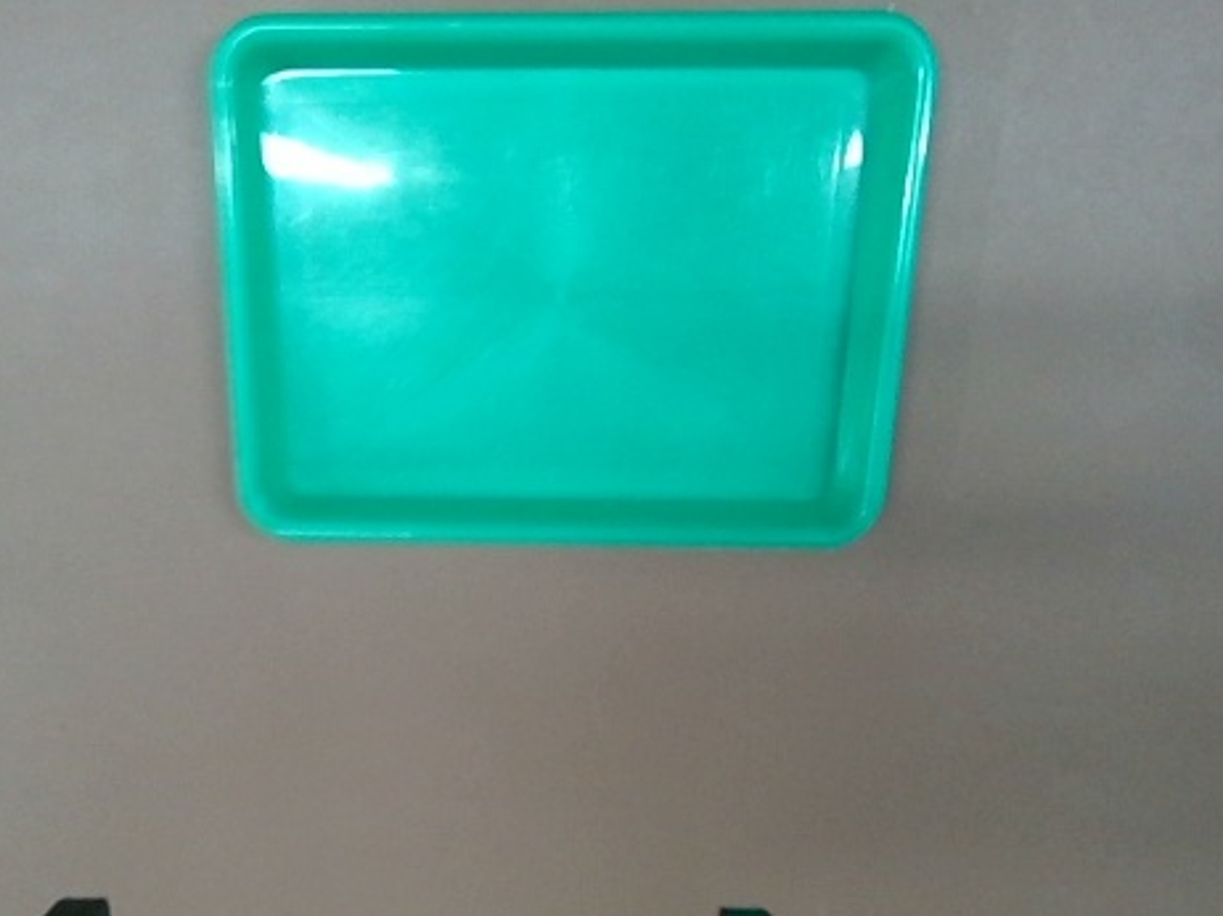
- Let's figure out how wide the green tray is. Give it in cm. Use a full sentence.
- From the image, the width of the green tray is estimated at 33.7 cm.
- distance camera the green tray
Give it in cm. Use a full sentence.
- The picture puts the green tray at a depth of 52.3 cm.
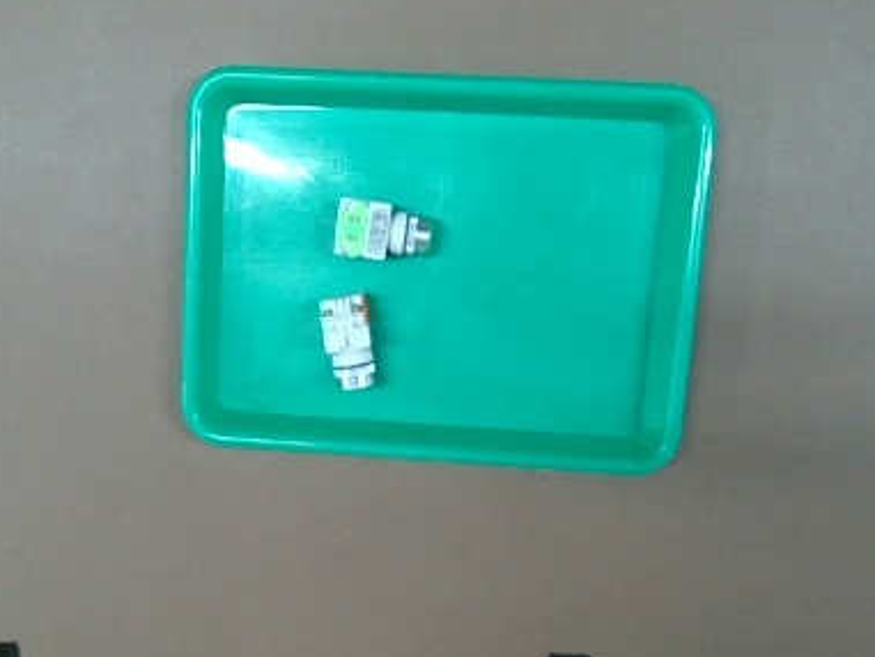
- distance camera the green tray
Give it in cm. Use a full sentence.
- The picture puts the green tray at a depth of 61.1 cm.
